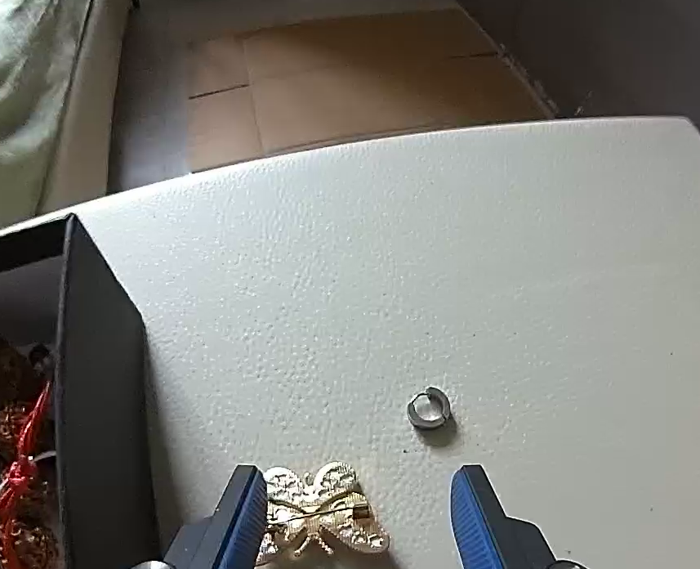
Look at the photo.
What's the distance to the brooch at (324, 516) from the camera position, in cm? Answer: Roughly 13.2 cm.
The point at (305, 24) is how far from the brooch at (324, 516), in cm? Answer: About 120.2 cm apart.
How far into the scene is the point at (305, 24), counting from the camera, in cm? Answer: Roughly 110.3 cm from the viewpoint.
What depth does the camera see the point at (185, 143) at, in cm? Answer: Roughly 87.9 cm.
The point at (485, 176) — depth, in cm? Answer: Looks like 20.6 cm.
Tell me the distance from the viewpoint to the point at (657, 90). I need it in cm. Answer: I'd say 61.6 cm.
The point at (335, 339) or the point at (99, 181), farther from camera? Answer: The point at (99, 181) is farther.
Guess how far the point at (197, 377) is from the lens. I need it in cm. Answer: About 16.0 cm.
